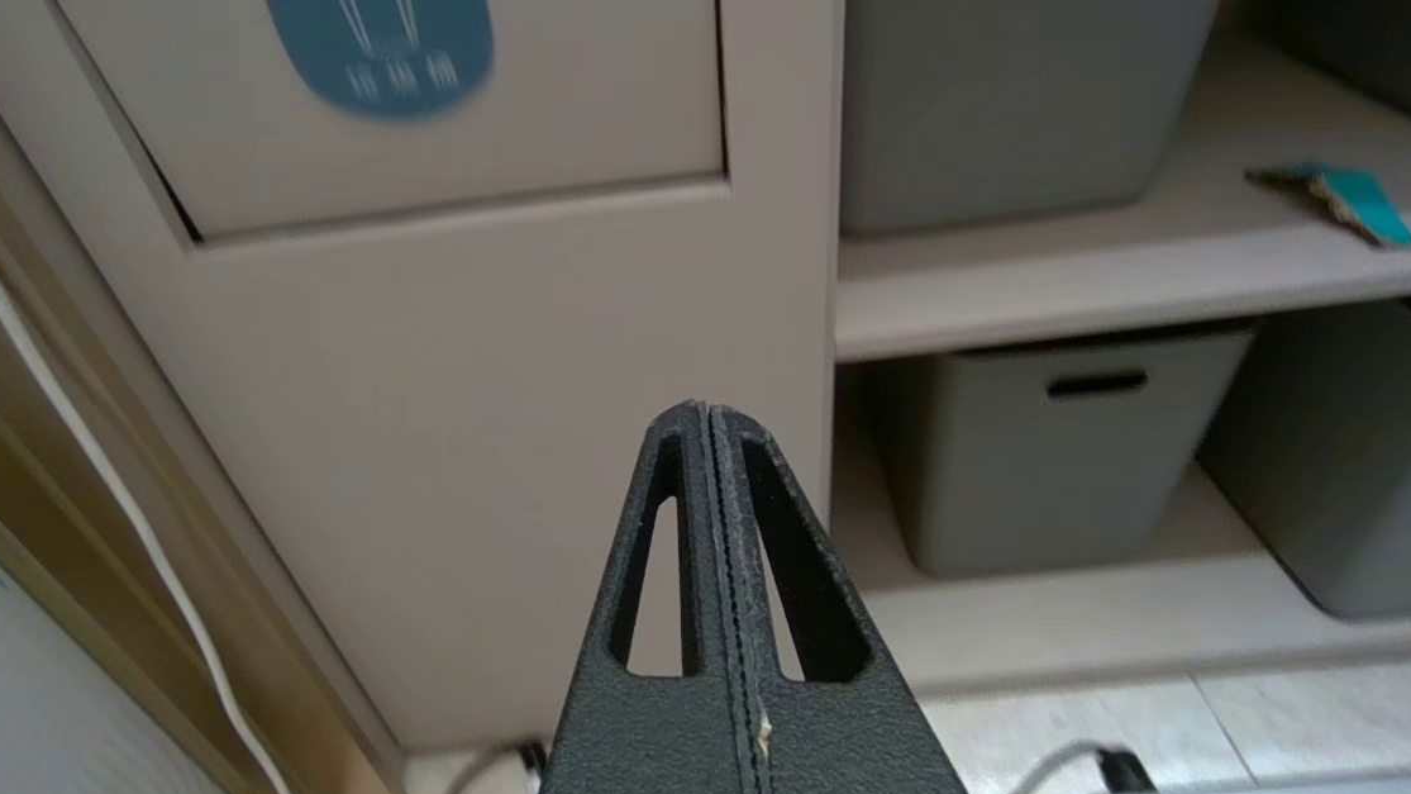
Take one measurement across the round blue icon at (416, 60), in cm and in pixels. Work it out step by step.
Physical size ≈ 9.3 cm
Edge pixels: (291, 60), (491, 60)
Size in pixels = 491 - 291 = 200 px
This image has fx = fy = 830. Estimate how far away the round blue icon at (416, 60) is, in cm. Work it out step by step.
Depth = focal length × physical size / size in pixels = 830 × 9.3 / 200 = 38.6 cm
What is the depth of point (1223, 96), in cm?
67.3
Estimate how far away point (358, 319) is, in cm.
46.9
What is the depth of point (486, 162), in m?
0.426
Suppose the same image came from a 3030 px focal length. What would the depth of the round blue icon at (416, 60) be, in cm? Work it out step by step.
Depth = focal length × physical size / size in pixels = 3030 × 9.3 / 200 = 140.9 cm
